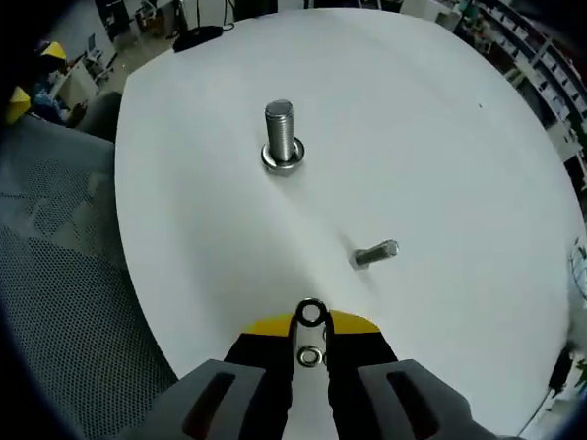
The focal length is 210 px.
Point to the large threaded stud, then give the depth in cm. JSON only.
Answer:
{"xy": [281, 134], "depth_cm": 14.0}

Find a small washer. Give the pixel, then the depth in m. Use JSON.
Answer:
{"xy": [311, 312], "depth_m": 0.120}

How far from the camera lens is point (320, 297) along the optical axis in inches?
5.99

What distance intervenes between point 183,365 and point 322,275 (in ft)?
0.497

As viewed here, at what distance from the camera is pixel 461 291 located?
14.8cm

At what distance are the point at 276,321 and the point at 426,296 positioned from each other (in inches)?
5.56

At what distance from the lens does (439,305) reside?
14.6 cm

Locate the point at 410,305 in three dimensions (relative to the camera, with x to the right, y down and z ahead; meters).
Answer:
(0.099, 0.074, 0.148)

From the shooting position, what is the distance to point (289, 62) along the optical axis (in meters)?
0.241

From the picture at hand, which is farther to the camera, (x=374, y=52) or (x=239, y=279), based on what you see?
(x=374, y=52)

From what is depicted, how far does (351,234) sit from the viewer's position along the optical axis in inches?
6.56

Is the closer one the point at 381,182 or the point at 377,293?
the point at 377,293

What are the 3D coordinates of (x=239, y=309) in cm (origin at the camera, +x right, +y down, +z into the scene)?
(-4.3, 7.0, 15.0)

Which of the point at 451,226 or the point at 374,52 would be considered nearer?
the point at 451,226

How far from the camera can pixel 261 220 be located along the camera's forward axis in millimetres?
171

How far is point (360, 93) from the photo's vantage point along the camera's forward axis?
0.219m

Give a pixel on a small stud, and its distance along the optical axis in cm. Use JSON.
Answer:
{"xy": [375, 253], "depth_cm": 11.8}

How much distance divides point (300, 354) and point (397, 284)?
0.320 ft

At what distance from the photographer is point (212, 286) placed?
0.155 metres

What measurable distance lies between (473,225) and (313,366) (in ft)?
0.713
